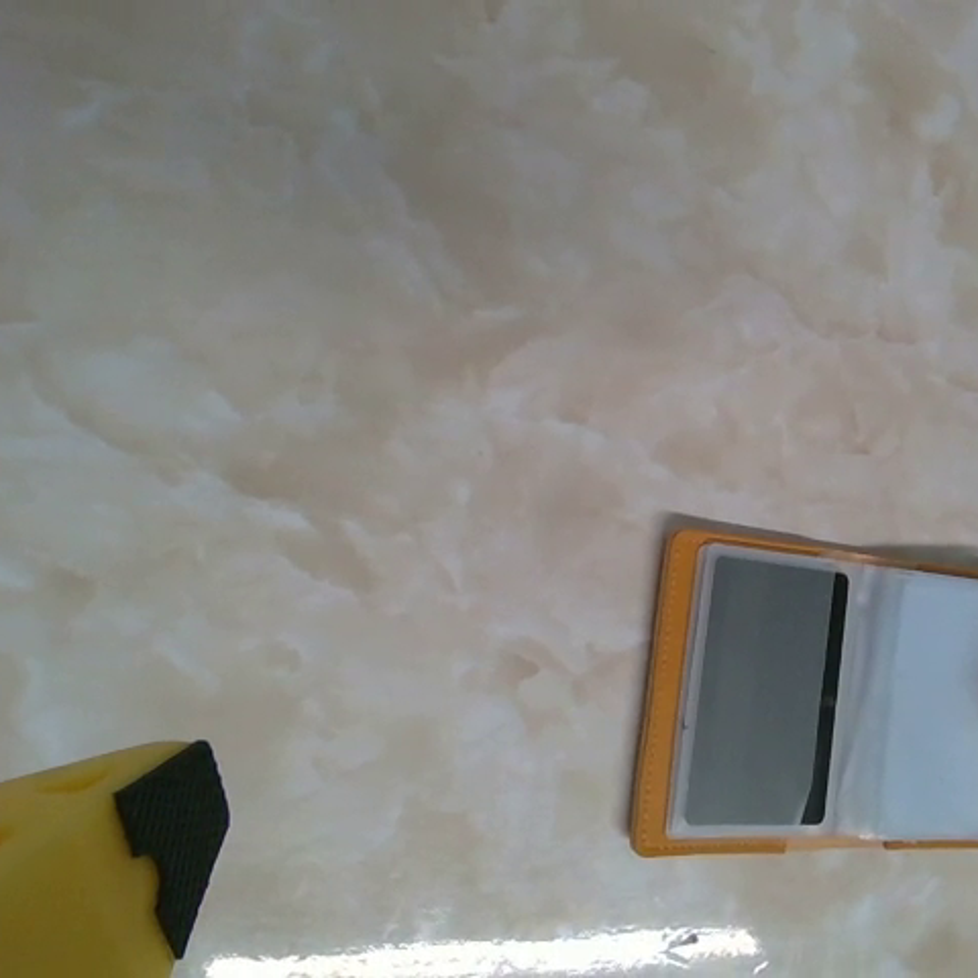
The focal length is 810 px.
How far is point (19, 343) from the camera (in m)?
0.200
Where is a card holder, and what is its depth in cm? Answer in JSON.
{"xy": [846, 697], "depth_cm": 27.4}
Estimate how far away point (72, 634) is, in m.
0.203
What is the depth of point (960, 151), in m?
0.314
